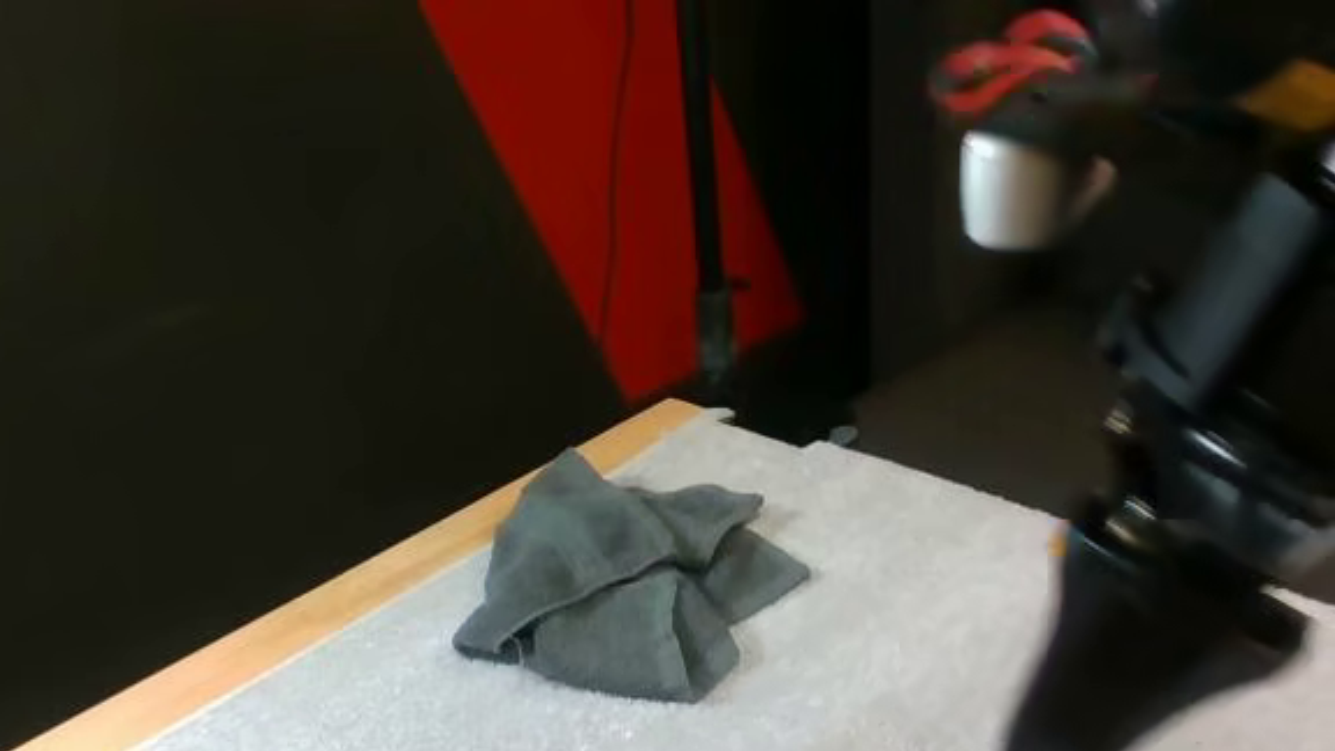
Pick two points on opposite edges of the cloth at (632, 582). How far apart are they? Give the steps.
Actual size ~ 14.9 cm
Endpoints: (495, 549), (752, 611)
Size in pixels = sqrt((752 - 495)**2 + (611 - 549)**2) = 264 px
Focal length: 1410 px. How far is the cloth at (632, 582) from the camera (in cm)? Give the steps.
Depth = focal length * actual size / size in pixels = 1410 * 14.9 / 264 = 79.6 cm
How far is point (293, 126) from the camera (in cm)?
125.3
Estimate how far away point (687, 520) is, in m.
0.802
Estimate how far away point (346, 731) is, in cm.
69.6
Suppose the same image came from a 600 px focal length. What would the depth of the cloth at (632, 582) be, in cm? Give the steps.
Depth = focal length * actual size / size in pixels = 600 * 14.9 / 264 = 33.9 cm
